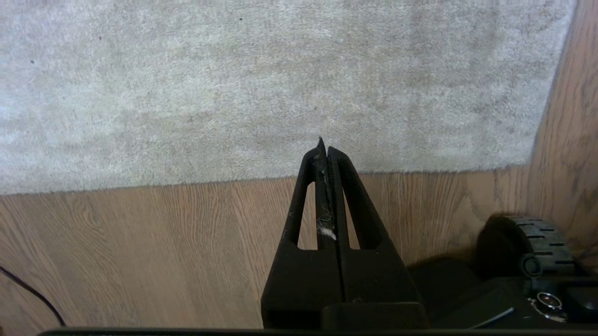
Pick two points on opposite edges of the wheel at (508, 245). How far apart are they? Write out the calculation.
Physical size ≈ 13.4 cm
Opposite edges: (476, 247), (564, 244)
Apparent size = √((564 − 476)² + (247 − 244)²) = 88 px
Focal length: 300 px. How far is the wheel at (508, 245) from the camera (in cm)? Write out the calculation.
Distance = focal length × physical size ÷ apparent size = 300 × 13.4 ÷ 88 = 45.7 cm
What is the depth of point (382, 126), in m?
0.462
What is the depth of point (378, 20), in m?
0.401
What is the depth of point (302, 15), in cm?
40.1
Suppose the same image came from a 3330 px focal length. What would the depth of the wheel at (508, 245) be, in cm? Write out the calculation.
Distance = focal length × physical size ÷ apparent size = 3330 × 13.4 ÷ 88 = 507.1 cm
